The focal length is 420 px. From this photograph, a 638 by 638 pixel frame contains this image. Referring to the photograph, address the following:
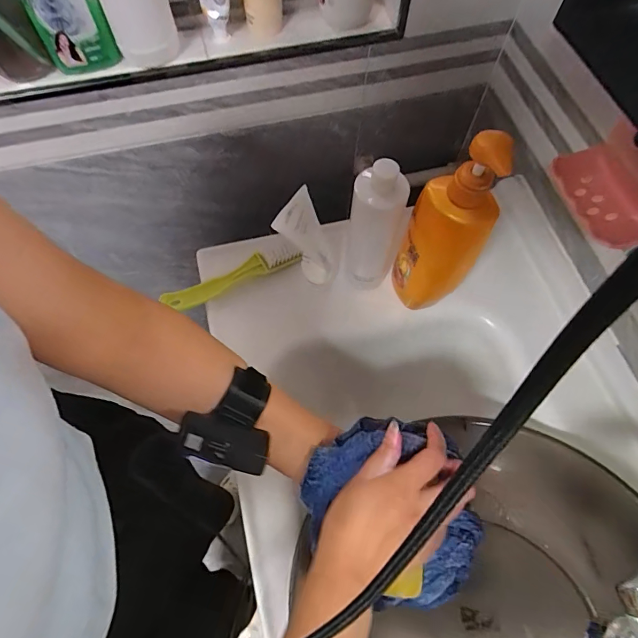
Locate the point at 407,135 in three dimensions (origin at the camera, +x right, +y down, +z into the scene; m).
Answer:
(0.168, -0.348, 0.797)

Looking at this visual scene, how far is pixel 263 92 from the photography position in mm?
622

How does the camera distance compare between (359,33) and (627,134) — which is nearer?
(627,134)

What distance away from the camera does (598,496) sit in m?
0.49

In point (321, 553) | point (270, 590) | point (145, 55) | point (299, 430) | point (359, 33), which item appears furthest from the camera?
point (359, 33)

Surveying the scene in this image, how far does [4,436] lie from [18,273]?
0.09 m

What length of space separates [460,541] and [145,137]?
2.149 ft

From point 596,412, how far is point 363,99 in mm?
583

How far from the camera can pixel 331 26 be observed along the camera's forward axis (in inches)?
23.93

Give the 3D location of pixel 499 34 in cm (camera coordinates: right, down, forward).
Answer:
(27.9, -43.9, 65.0)

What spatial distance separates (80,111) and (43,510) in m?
0.53

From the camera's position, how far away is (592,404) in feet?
1.88

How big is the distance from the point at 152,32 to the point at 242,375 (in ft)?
1.46

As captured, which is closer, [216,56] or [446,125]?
[216,56]

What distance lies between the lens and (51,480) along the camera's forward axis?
23.5 centimetres

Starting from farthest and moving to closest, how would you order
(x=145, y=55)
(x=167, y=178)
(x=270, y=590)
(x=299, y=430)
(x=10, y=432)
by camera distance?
1. (x=167, y=178)
2. (x=145, y=55)
3. (x=270, y=590)
4. (x=299, y=430)
5. (x=10, y=432)

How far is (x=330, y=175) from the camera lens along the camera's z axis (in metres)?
0.75

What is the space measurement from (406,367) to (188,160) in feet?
1.58

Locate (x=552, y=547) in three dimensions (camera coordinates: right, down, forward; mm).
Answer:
(294, 288, 530)

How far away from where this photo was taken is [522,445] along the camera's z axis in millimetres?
527

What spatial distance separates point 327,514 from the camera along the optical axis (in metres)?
0.34

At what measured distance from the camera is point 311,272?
571 mm

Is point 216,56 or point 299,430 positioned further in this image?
point 216,56
